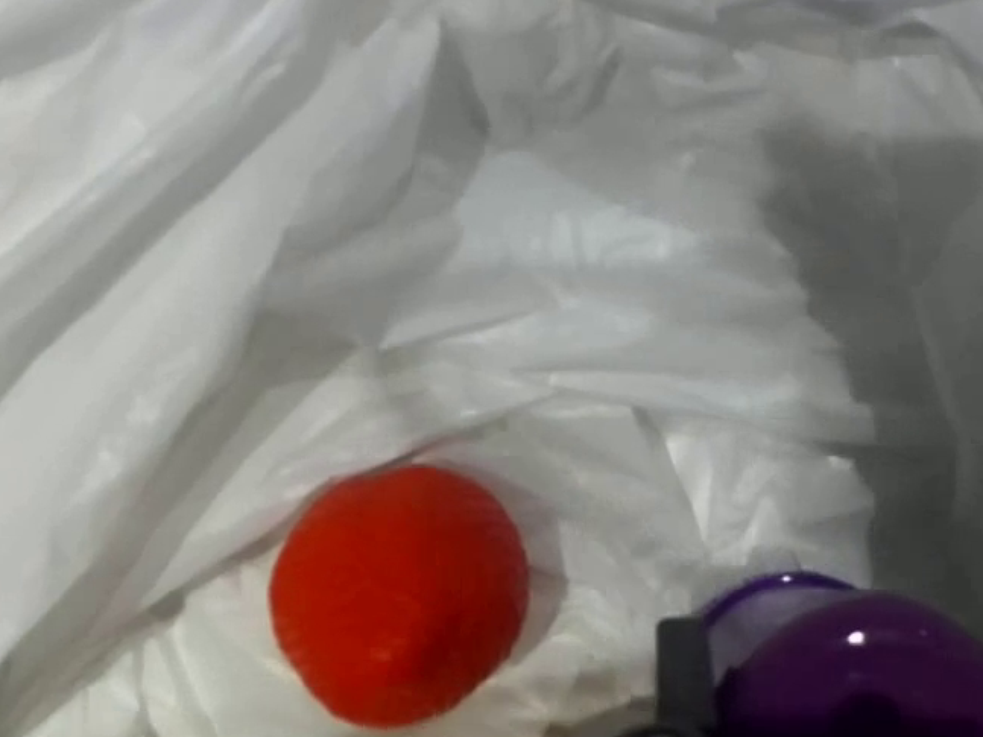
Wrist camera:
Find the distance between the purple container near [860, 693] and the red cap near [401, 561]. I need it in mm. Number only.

77

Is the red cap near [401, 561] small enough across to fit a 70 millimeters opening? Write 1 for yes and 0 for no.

1

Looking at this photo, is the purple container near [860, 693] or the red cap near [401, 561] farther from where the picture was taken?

red cap

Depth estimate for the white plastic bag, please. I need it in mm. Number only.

199

